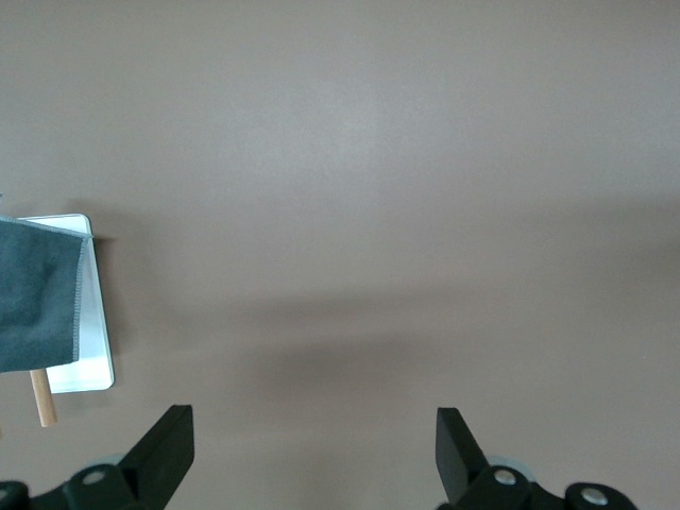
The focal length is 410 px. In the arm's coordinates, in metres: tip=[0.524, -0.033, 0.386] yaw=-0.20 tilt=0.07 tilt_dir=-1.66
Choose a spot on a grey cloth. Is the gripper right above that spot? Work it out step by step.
Grey cloth: at (40, 257)
Spot straight below the gripper: (333, 259)
Offset right in the picture ≈ -0.321 m
Offset up in the picture ≈ 0.023 m
Picture right, in the arm's axes = (cos(yaw), sin(yaw)) = (cos(-0.20), sin(-0.20)) = (0.980, -0.199)
Picture up, in the arm's axes = (-sin(yaw), cos(yaw)) = (0.199, 0.980)
Move = offset right × picture right + offset up × picture up = -0.321 × (0.980, -0.199) + 0.023 × (0.199, 0.980) = (-0.310, 0.086) m
New position = tip + move = (0.524, -0.033) + (-0.310, 0.086) = (0.214, 0.053) m
Length of the move = √((-0.310)² + 0.086²) = 0.322 m
Lined up (within 0.02 m)? 0.322 ≥ 0.02, so no
